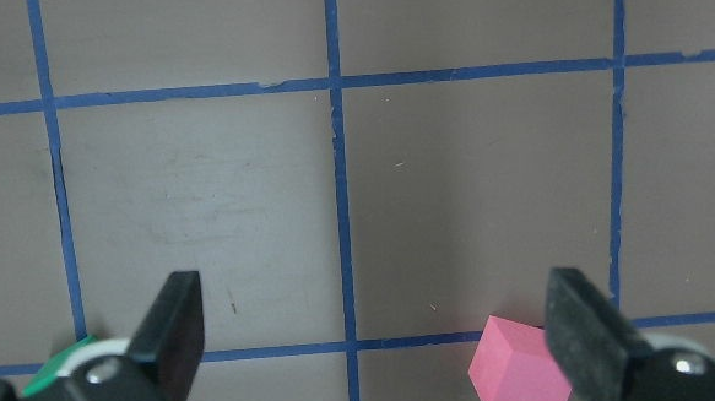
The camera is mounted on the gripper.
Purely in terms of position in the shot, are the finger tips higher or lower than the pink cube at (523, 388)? Higher
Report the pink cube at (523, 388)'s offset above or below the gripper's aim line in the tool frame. Down by 21.5 cm
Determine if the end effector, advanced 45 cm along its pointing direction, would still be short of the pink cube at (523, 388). No
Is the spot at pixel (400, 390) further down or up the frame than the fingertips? Down
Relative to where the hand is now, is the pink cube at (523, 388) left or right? Right
